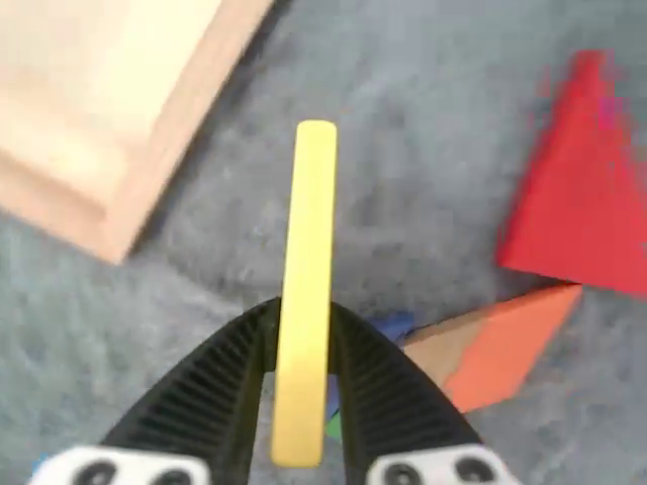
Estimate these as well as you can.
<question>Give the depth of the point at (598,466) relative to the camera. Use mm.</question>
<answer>191 millimeters</answer>
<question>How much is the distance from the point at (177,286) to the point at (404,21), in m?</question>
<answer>0.107 meters</answer>
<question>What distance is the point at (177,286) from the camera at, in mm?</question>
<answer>149 millimeters</answer>
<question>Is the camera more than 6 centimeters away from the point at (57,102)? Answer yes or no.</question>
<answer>Yes</answer>
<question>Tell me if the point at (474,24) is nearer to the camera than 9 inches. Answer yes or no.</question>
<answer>Yes</answer>
